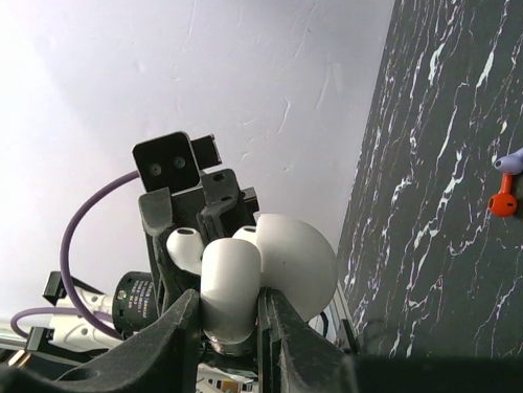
- object length the white pod at (230, 261): 34 mm
- more distant of the lilac earbud at (512, 164) / the white pod at (230, 261): the lilac earbud
- the lilac earbud at (512, 164) to the white pod at (230, 261) straight line: 223 mm
